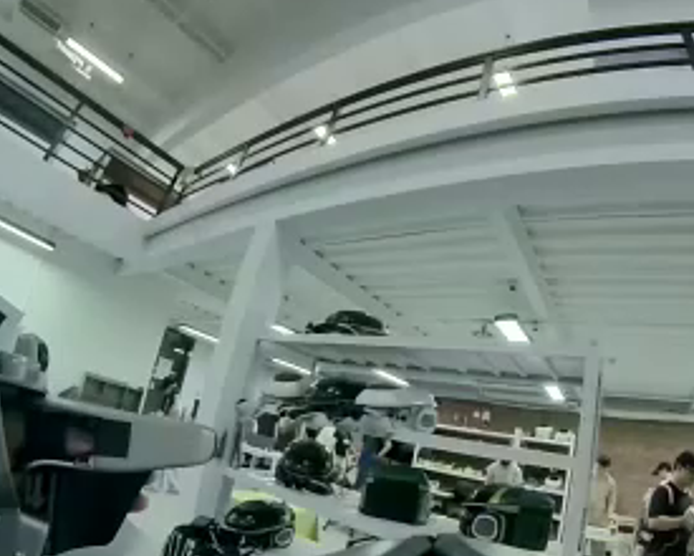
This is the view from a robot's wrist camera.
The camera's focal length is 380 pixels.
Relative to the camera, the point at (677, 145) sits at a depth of 1172 mm.
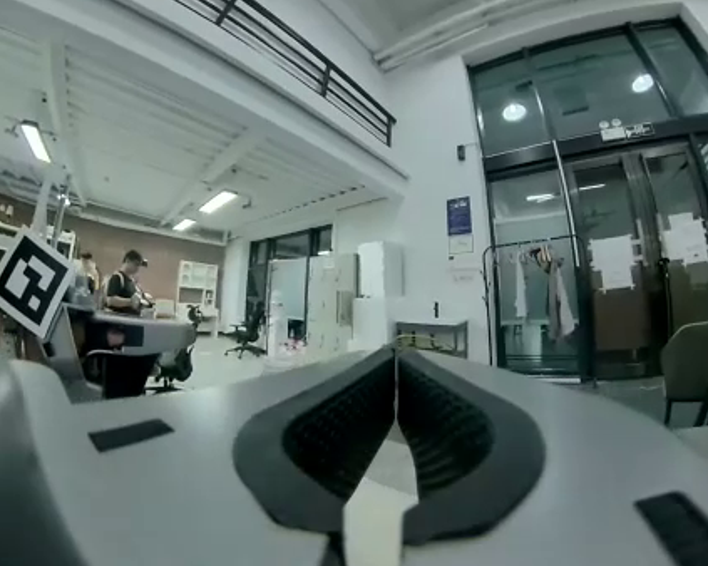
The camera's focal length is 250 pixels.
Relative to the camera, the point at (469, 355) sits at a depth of 2521 mm.
